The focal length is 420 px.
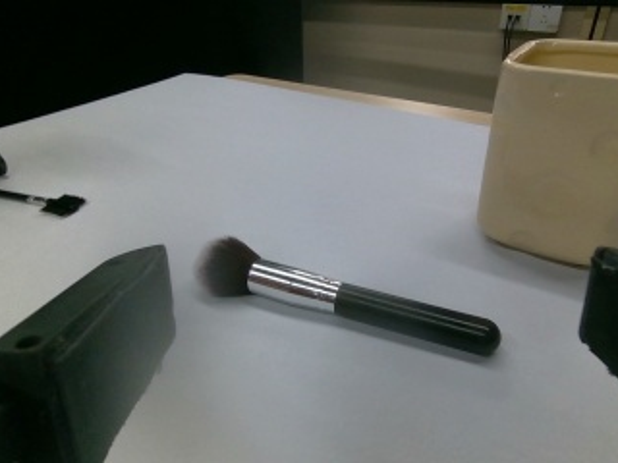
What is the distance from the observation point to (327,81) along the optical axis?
1776 mm

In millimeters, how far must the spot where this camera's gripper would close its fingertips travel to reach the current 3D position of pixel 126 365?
63

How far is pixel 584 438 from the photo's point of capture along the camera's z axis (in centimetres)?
15.4

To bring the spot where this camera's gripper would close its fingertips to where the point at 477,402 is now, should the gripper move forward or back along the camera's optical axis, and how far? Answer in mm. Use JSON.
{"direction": "forward", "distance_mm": 60}

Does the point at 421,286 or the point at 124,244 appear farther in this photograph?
the point at 124,244

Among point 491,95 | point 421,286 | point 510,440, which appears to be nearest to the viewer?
point 510,440

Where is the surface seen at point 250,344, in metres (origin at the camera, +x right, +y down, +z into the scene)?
(-0.029, 0.056, 0.210)

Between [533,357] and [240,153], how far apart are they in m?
0.306

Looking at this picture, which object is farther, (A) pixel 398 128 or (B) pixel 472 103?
(B) pixel 472 103

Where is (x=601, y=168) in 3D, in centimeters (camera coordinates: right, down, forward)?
(14.3, -3.1, 19.4)

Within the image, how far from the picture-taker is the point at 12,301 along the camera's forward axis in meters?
0.252

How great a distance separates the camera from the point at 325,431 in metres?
0.168

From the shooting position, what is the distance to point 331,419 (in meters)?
0.172

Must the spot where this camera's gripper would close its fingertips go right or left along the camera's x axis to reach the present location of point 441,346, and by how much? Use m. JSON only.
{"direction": "right", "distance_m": 0.047}

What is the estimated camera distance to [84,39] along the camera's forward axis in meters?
0.955

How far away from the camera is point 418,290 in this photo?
230 mm

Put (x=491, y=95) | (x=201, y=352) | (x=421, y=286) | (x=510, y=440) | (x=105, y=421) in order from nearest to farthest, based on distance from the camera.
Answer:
(x=105, y=421) → (x=510, y=440) → (x=201, y=352) → (x=421, y=286) → (x=491, y=95)

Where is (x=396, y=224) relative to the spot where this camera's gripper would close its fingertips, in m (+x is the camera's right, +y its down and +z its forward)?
(0.044, -0.011, 0.173)

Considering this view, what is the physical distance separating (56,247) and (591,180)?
0.329 meters

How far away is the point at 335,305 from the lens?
212 mm

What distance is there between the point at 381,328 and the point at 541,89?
0.141m

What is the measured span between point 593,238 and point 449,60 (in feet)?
4.639

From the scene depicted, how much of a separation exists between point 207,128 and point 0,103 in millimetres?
658

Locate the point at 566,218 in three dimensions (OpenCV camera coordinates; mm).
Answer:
(139, -7, 216)

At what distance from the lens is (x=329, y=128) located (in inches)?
17.49

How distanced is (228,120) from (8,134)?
0.252 m
